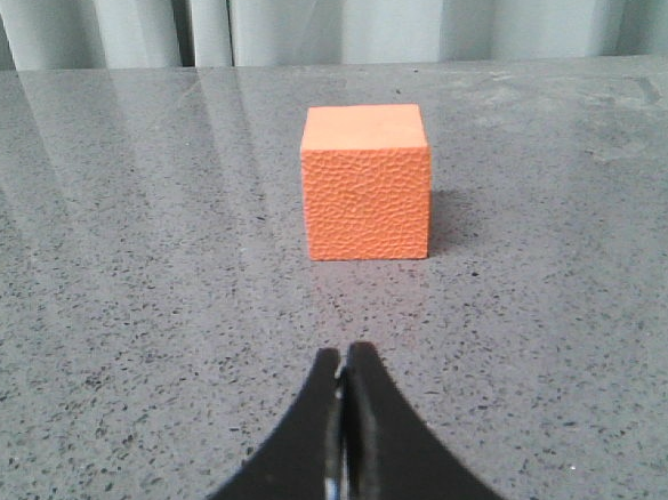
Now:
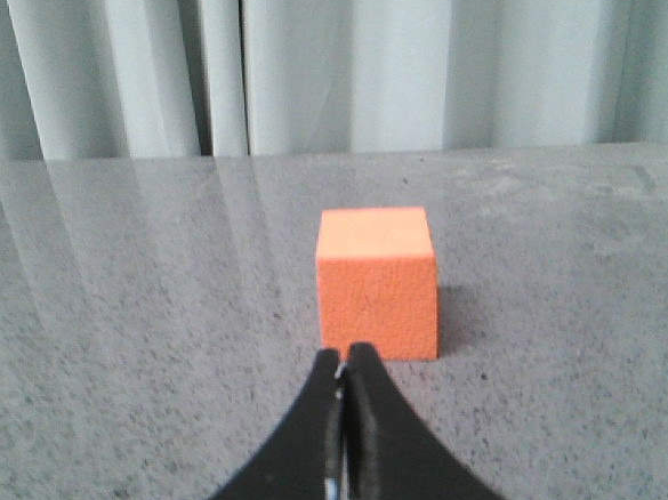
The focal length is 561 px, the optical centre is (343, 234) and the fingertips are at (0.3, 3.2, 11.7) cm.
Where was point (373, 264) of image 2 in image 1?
[363, 157]
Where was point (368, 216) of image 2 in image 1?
[358, 111]
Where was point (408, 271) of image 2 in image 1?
[399, 164]
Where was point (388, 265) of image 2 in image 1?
[378, 158]
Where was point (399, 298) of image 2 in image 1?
[388, 193]
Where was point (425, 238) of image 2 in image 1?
[418, 131]
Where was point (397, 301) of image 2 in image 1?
[387, 196]
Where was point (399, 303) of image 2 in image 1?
[388, 197]
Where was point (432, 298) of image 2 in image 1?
[424, 193]
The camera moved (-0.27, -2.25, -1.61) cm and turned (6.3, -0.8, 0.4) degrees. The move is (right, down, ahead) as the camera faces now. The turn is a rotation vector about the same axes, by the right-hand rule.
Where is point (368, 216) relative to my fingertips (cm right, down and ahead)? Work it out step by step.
Same point in image 1: (358, 111)
Lens distortion: small
Corrected for the turn = (358, 111) rotated by (-6.3, 0.8, -0.4) degrees = (365, 174)
Disparity in y = 174 - 216 = -42 px
Pixels from centre = 174 - 234 = -60 px
Depth = (focal length · move down - pixels from centre · move ahead) / disparity = (561 · (-2.25) - (-60) · (-1.61)) / (-42) = (-1262.25 - 96.6) / (-42) = -1358.85 / (-42) = 32.4 cm
Right of the camera = (x - centre x) · depth / focal length = (368 - 343) · 32.4 / 561 = 1.4 cm
Down from the camera = (y - centre y) · depth / focal length = (216 - 234) · 32.4 / 561 = -1.0 cm
From the fingertips = (right, down, depth) - fingertips = (1.4, -1.0, 32.4) - (0.3, 3.2, 11.7) = (1.1, -4.2, 20.7) cm
Would the fingertips close on that exact spot? no
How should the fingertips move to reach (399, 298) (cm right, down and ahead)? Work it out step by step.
Same point in image 1: (388, 193)
Lens distortion: small
Corrected for the turn = (388, 193) rotated by (-6.3, 0.8, -0.4) degrees = (396, 254)
Disparity in y = 254 - 298 = -44 px
Pixels from centre = 254 - 234 = 20 px
Depth = (focal length · move down - pixels from centre · move ahead) / disparity = (561 · (-2.25) - 20 · (-1.61)) / (-44) = (-1262.25 - (-32.2)) / (-44) = -1230.05 / (-44) = 28.0 cm
Right of the camera = (x - centre x) · depth / focal length = (399 - 343) · 28.0 / 561 = 2.8 cm
Down from the camera = (y - centre y) · depth / focal length = (298 - 234) · 28.0 / 561 = 3.2 cm
From the fingertips = (right, down, depth) - fingertips = (2.8, 3.2, 28.0) - (0.3, 3.2, 11.7) = (2.5, 0.0, 16.3) cm
Would the fingertips close on that exact spot? no
